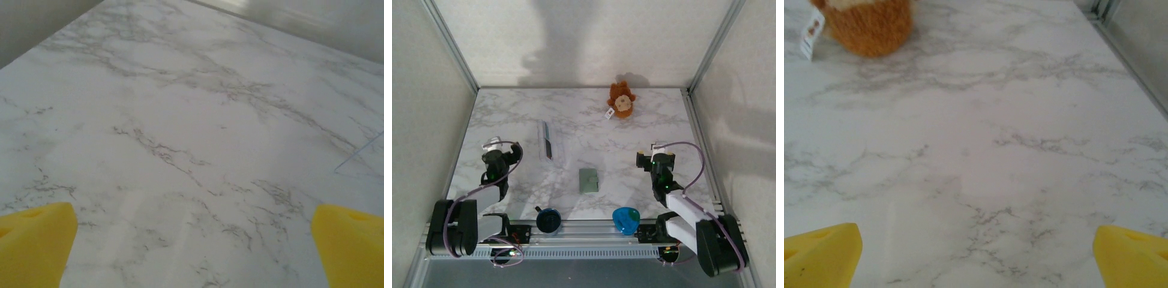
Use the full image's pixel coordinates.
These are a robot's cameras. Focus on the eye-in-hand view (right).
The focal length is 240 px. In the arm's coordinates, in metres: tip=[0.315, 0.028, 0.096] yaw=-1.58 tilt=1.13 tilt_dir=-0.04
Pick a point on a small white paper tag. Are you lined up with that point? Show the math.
Small white paper tag: pixel (809, 36)
Spot straight below the gripper: (968, 278)
Gap right in the picture ≈ -0.192 m
Gap up in the picture ≈ 0.236 m
Picture right, in the arm's axes = (cos(yaw), sin(yaw)) = (cos(-1.58), sin(-1.58)) = (-0.009, -1.000)
Picture up, in the arm's axes = (-sin(yaw), cos(yaw)) = (1.000, -0.009)
Move = gap right × picture right + gap up × picture up = -0.192 × (-0.009, -1.000) + 0.236 × (1.000, -0.009) = (0.238, 0.190) m
New position = tip + move = (0.315, 0.028) + (0.238, 0.190) = (0.553, 0.218) m
Distance to move = √(0.238² + 0.190²) = 0.305 m
Lined up (within 0.02 m)? 0.305 ≥ 0.02, so no
